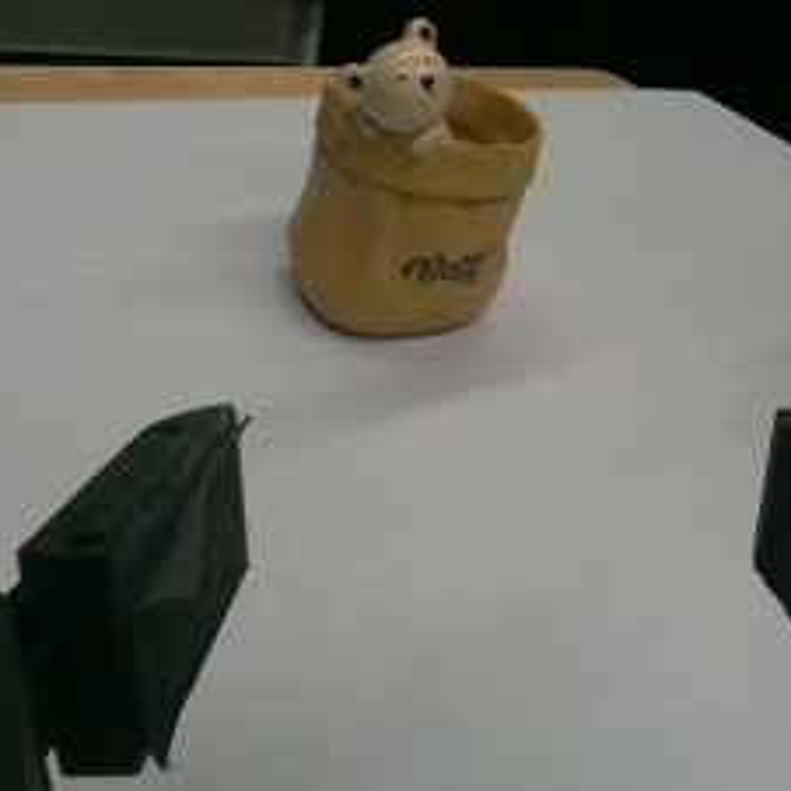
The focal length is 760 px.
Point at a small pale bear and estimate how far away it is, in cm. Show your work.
Location: (397, 85)
Edges: (377, 49), (441, 141)
Apparent size = √((441 - 377)² + (141 - 49)²) = 112 px
Real size ≈ 3.2 cm
Distance from the camera = focal length × real size / apparent size = 760 × 3.2 / 112 = 21.7 cm
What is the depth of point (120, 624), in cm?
6.6
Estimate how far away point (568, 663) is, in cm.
20.0
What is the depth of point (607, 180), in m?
0.468
